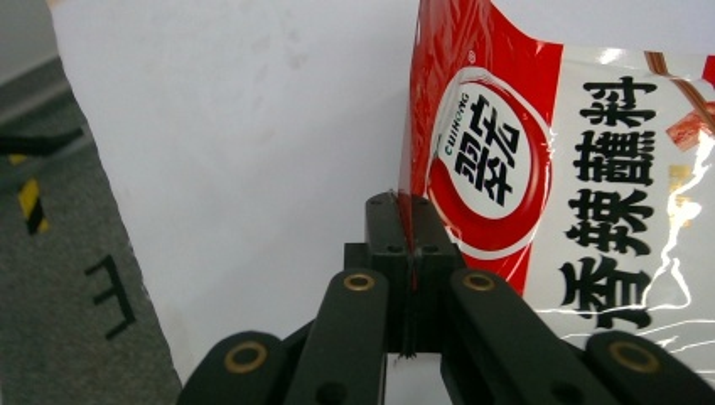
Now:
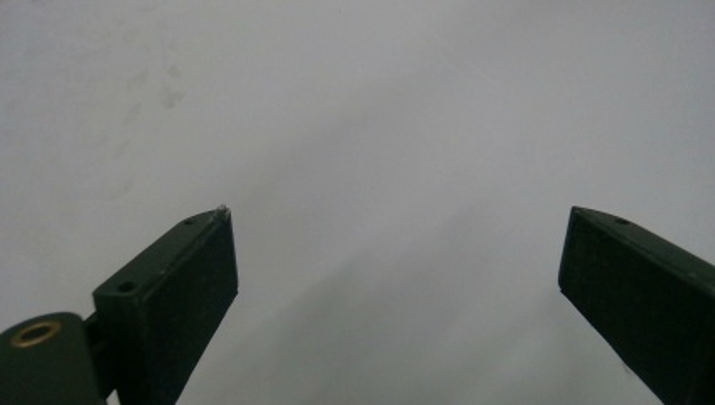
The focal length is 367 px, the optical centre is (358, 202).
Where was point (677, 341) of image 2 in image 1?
on the gripper
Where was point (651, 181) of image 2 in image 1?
out of view
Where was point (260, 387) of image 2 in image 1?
hidden
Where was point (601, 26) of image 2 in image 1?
out of view
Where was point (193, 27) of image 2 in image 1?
out of view
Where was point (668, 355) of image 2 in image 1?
on the gripper
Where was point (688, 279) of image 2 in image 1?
on the gripper
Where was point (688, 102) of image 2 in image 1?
out of view
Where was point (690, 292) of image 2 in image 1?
on the gripper
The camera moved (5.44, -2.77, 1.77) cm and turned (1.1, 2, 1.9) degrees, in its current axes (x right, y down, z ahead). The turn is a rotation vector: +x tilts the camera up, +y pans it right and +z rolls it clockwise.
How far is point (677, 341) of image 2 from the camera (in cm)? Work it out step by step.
Same point in image 1: it moves with the camera, so can't triangulate
Depth ≈ 6.5 cm
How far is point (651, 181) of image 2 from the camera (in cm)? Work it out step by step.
Same point in image 1: out of view, so can't triangulate
Depth ≈ 14.1 cm
